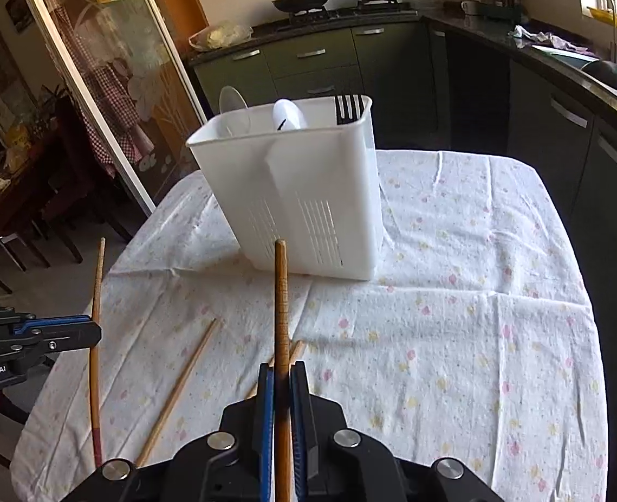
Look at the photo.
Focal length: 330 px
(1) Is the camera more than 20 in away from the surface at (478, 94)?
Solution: yes
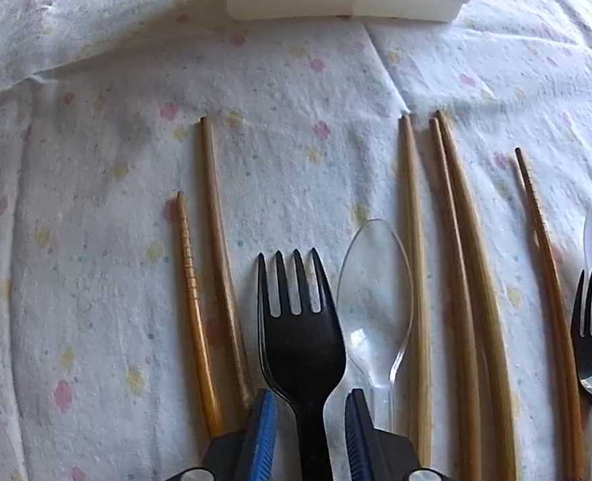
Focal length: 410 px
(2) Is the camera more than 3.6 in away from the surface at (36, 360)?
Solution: yes
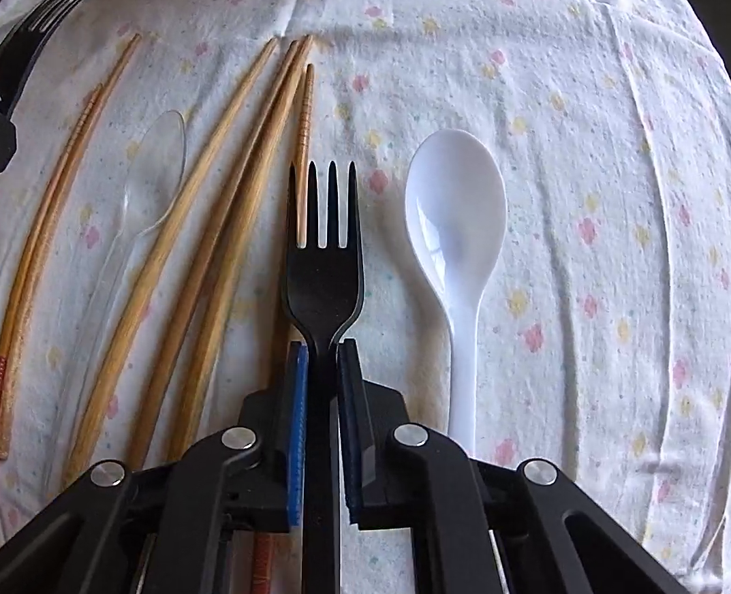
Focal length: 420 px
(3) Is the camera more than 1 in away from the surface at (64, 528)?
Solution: yes
